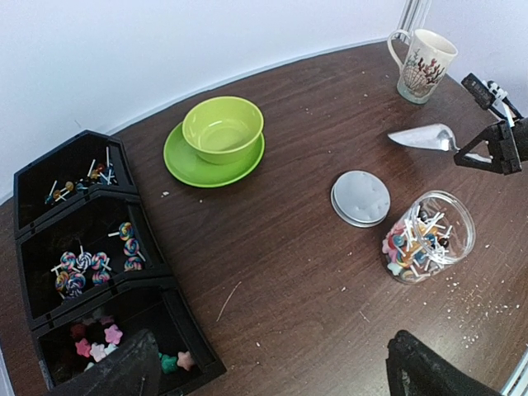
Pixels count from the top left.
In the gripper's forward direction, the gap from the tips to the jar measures 198 mm.
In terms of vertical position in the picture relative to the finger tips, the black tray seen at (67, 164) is further up.
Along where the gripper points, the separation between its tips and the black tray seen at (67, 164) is 273 mm.
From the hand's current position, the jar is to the right.
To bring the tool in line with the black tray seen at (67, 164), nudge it left.
